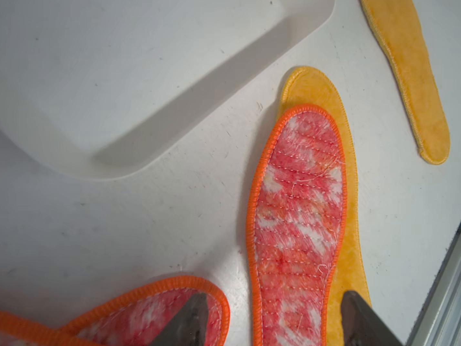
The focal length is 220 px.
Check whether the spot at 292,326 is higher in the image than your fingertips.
no
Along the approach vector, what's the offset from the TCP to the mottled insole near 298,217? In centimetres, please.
6.5 cm
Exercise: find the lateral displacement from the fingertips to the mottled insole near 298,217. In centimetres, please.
2.7 cm right
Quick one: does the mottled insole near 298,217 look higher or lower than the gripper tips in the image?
higher
